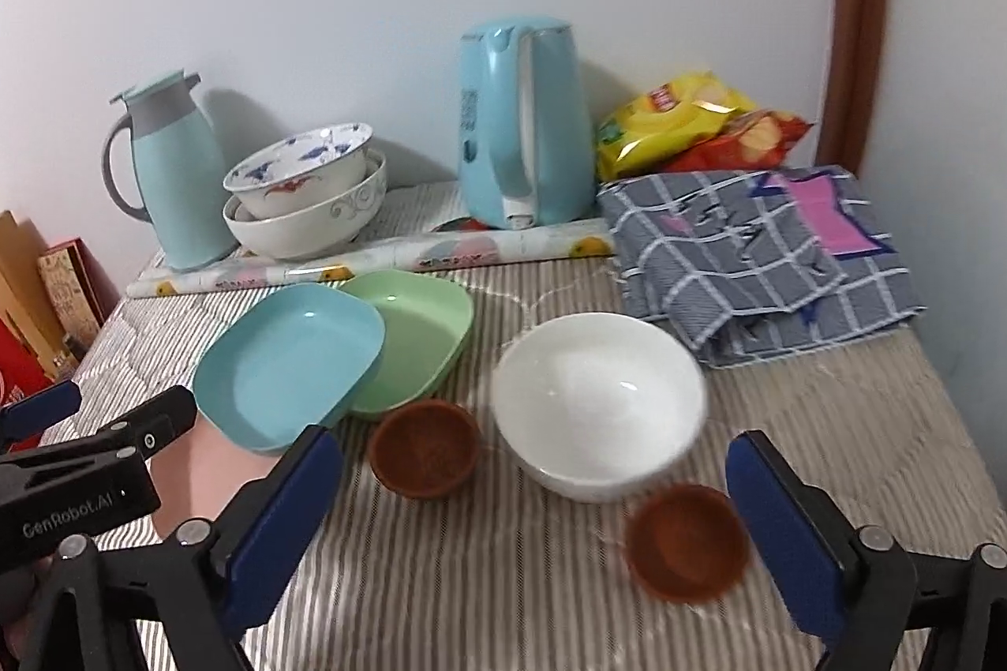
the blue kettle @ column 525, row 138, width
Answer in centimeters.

11.9cm

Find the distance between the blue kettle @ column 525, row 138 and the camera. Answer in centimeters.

37.8cm

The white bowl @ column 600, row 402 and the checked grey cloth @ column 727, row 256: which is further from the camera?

The checked grey cloth

